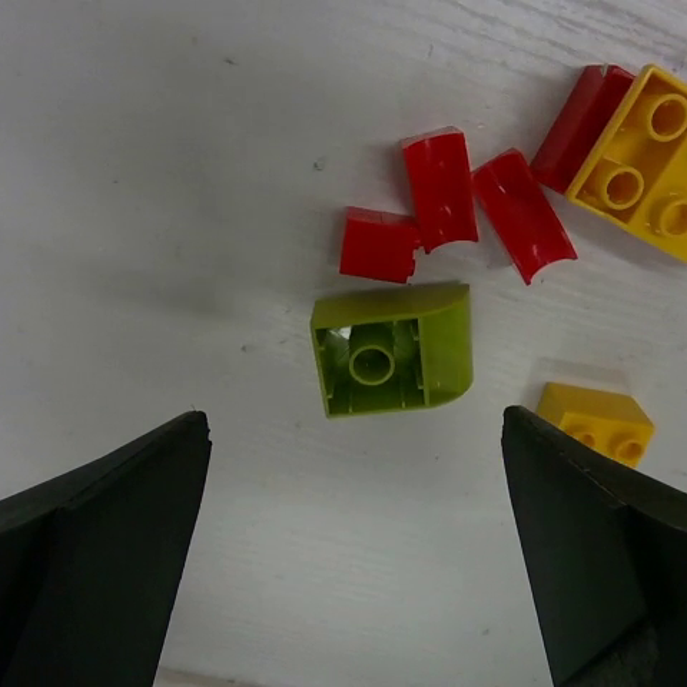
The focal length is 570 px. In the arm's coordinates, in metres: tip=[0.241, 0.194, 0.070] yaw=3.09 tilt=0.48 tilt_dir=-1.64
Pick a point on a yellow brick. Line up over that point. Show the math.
Yellow brick: pixel (681, 172)
Going straight down, the gripper lands at: (357, 384)
Gap right in the picture: about 0.075 m
Gap up in the picture: about 0.062 m
Picture right, in the arm's axes = (cos(yaw), sin(yaw)) = (cos(3.09), sin(3.09)) = (-0.999, 0.052)
Picture up, in the arm's axes = (-sin(yaw), cos(yaw)) = (-0.052, -0.999)
Move = gap right * picture right + gap up * picture up = 0.075 * (-0.999, 0.052) + 0.062 * (-0.052, -0.999) = (-0.078, -0.058) m
Goal = tip + move = (0.241, 0.194) + (-0.078, -0.058) = (0.163, 0.136) m
Distance to move = sqrt((-0.078)^2 + (-0.058)^2) = 0.097 m
Lined up before moving (within 0.02 m)? 0.097 >= 0.02, so no
